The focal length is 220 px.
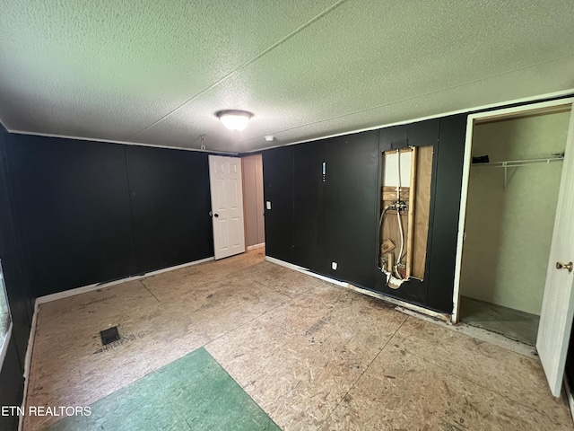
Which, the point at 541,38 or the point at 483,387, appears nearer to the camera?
the point at 541,38

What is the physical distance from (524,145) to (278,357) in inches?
136

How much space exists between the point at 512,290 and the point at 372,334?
190 centimetres

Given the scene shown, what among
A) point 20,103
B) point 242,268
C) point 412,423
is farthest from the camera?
point 242,268

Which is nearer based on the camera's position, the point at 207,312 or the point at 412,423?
the point at 412,423

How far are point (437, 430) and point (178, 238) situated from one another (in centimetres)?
429

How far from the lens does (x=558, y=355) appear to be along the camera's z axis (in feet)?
5.14

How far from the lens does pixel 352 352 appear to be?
2.10m

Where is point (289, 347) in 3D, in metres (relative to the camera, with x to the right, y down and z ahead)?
(0.02, 1.28, 2.17)

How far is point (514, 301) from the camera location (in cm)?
271

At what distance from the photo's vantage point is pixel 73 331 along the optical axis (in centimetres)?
246

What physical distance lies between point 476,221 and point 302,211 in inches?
94.9

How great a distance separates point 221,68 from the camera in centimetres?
137

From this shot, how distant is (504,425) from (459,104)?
2486 mm

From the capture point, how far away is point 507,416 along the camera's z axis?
150 cm

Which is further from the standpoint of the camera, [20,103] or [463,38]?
[20,103]

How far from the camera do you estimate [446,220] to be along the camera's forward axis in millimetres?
2471

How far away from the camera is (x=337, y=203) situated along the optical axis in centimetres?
343

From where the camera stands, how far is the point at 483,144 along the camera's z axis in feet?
8.96

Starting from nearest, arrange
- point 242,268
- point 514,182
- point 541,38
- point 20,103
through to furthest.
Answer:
point 541,38 → point 20,103 → point 514,182 → point 242,268

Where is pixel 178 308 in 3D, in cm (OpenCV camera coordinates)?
(-140, 120, 290)

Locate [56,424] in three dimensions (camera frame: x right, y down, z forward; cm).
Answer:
(-154, 140, 151)

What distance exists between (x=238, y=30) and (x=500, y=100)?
92.4 inches
